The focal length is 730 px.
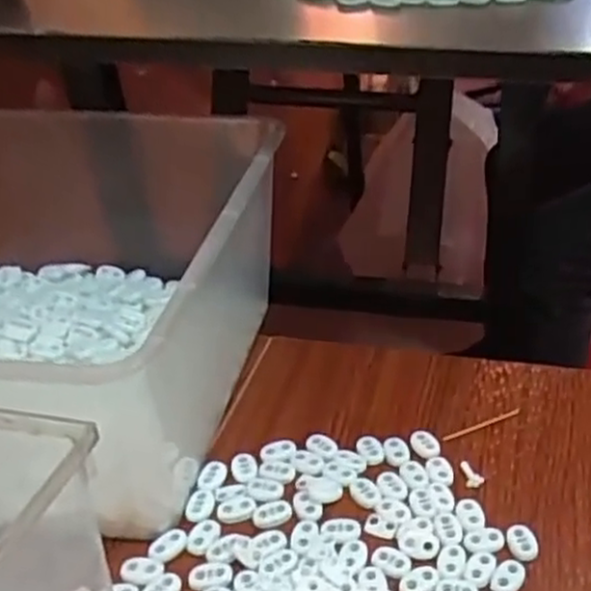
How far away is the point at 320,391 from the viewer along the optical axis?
0.52 meters

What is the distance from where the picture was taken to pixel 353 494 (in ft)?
1.39

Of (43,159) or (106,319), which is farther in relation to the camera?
(43,159)

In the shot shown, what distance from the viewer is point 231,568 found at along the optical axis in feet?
1.27

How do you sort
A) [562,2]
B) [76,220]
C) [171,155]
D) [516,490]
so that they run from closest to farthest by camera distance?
[516,490] → [562,2] → [171,155] → [76,220]

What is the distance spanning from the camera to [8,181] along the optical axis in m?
0.66

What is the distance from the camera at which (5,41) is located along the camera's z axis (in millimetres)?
519

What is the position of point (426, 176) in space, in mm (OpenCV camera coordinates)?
(112, -98, 612)

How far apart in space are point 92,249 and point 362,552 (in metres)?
0.44

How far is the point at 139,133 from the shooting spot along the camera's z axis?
59.2 cm

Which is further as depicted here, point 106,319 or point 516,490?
point 106,319

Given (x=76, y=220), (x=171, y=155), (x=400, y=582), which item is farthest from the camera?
(x=76, y=220)

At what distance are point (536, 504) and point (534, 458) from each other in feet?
0.12

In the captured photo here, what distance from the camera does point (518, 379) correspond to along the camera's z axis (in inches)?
19.96

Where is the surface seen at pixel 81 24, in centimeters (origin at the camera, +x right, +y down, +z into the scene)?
(-18.5, -23.8, 72.5)

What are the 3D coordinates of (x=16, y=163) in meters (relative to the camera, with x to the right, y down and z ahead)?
(-0.219, -0.102, 0.648)

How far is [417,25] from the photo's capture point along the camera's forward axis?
522 millimetres

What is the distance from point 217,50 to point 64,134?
19.8cm

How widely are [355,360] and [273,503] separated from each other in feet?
0.48

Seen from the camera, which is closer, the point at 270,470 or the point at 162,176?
the point at 270,470

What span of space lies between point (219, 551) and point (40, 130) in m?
0.37

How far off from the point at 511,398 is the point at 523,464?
64mm

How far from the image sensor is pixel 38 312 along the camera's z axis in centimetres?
56.7
